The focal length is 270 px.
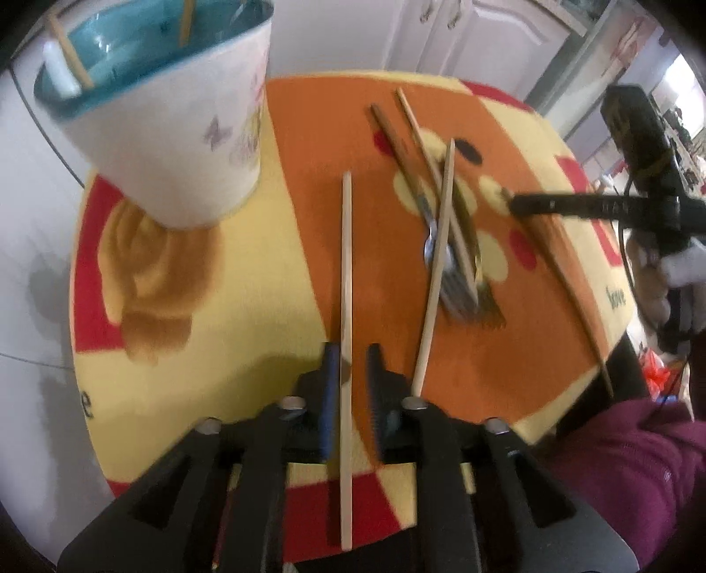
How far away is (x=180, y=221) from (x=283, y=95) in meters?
0.164

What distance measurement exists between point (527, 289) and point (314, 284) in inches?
6.25

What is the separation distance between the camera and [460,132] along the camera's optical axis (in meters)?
0.227

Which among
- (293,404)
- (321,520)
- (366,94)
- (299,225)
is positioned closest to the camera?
(293,404)

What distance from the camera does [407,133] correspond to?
21.1 cm

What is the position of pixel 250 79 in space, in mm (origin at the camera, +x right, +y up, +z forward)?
(-43, 90, 86)

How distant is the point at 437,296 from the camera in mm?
160

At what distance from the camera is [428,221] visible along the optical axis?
178 millimetres

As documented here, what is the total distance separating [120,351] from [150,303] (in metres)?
0.039

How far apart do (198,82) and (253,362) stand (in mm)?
134

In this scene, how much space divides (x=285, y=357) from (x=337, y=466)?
0.222ft

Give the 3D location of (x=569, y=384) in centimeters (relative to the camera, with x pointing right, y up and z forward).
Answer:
(18.1, -7.8, 15.9)

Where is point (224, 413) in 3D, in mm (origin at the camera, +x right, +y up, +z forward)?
(-68, -68, 125)

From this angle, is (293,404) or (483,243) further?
(483,243)

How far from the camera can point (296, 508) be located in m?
0.113

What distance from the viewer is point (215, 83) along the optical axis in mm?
71

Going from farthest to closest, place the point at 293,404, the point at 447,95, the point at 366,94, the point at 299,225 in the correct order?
the point at 447,95 → the point at 366,94 → the point at 299,225 → the point at 293,404

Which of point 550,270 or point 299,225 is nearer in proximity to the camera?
point 299,225

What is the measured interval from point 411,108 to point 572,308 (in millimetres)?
245

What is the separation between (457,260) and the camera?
0.172 meters

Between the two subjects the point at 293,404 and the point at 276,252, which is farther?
the point at 276,252

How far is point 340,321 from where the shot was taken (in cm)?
14.9

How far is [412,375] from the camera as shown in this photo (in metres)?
0.147
